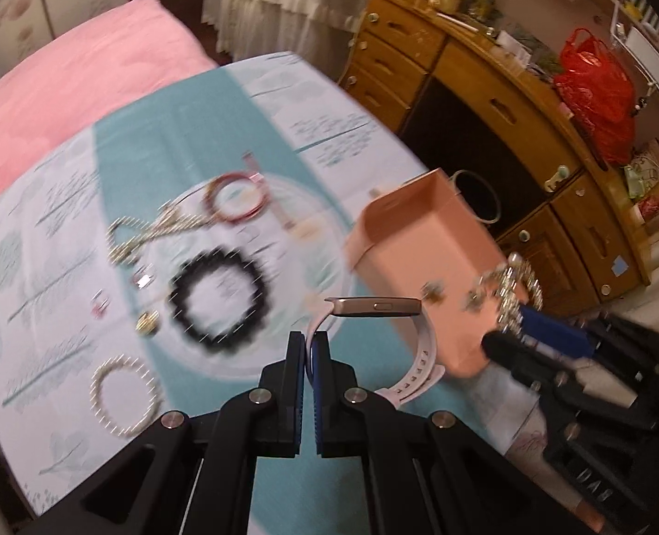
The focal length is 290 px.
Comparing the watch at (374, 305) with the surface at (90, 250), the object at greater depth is the surface at (90, 250).
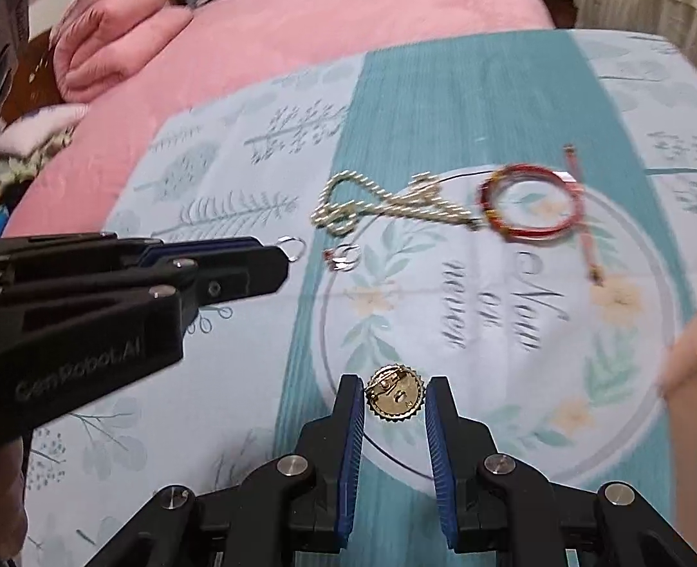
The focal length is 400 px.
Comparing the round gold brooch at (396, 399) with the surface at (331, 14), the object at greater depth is the surface at (331, 14).
